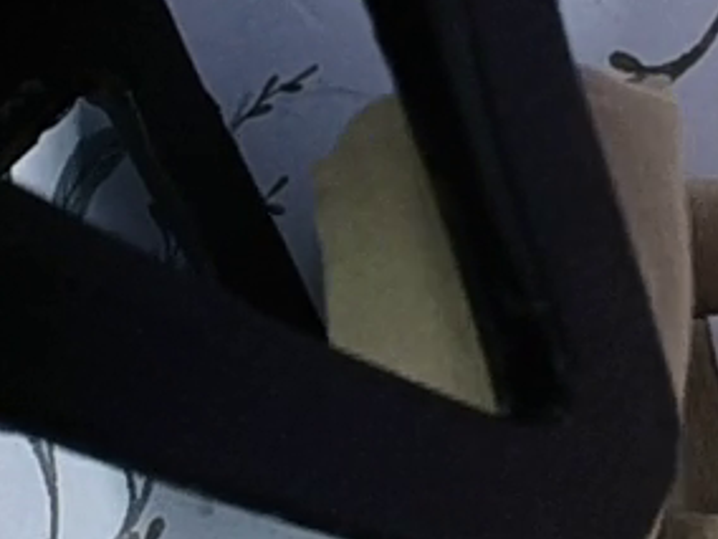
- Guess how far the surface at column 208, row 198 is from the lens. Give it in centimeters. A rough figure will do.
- 11 cm
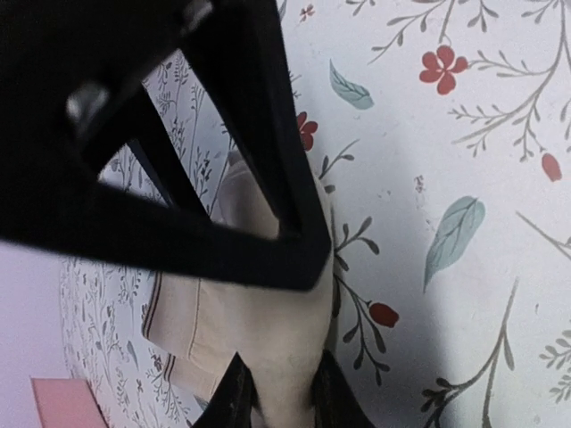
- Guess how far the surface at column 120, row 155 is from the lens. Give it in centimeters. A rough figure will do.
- 27 cm
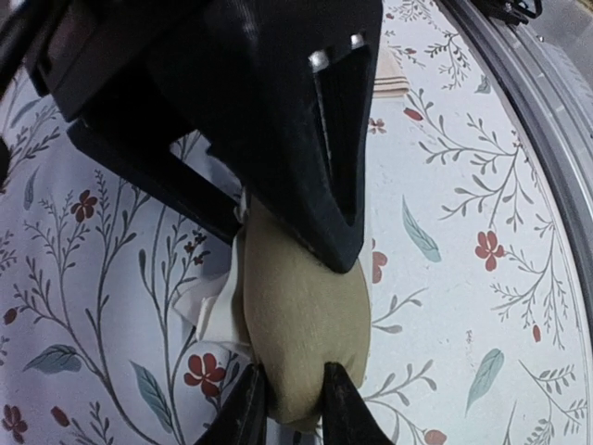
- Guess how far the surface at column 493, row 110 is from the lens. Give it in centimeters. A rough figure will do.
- 16 cm
